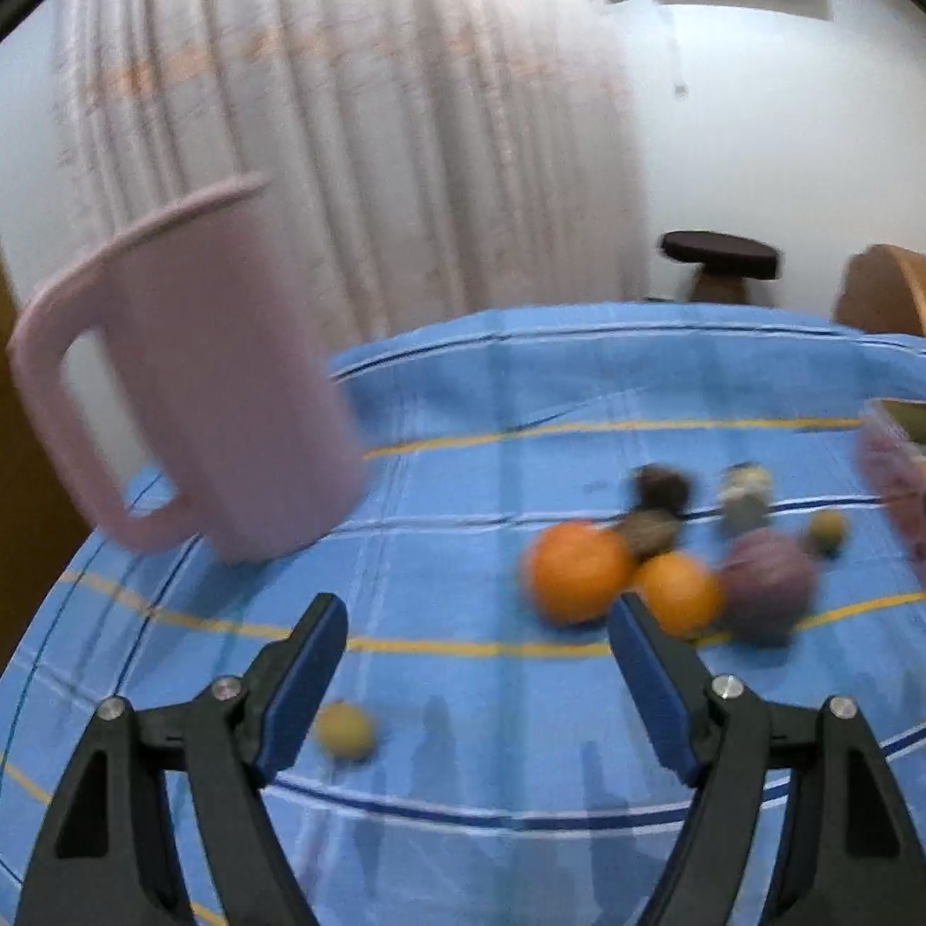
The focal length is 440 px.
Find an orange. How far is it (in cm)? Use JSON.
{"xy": [578, 567], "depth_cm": 17.1}
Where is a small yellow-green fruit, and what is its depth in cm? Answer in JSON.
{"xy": [344, 728], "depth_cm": 14.5}
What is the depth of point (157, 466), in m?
0.201
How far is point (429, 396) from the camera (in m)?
0.318
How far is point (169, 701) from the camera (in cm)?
17.1
